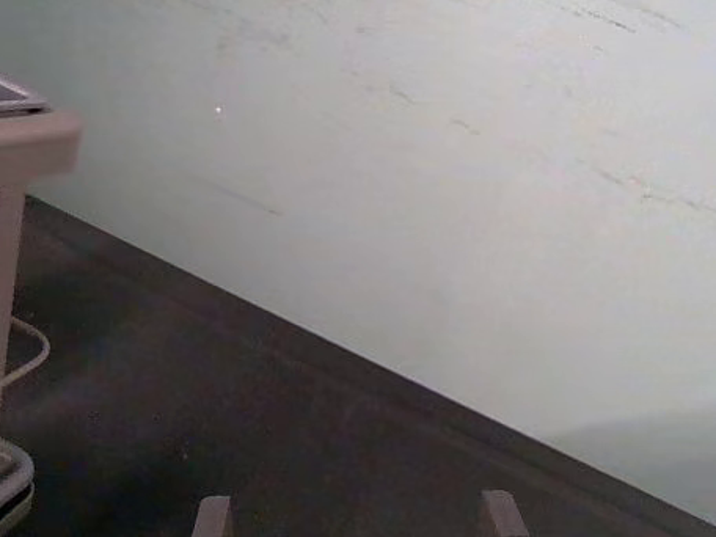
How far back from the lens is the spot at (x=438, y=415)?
40.1 cm.
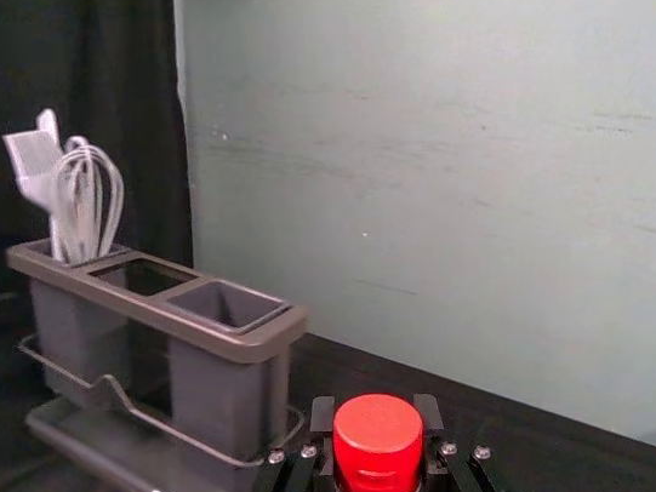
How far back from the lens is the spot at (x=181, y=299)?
30.2 cm.
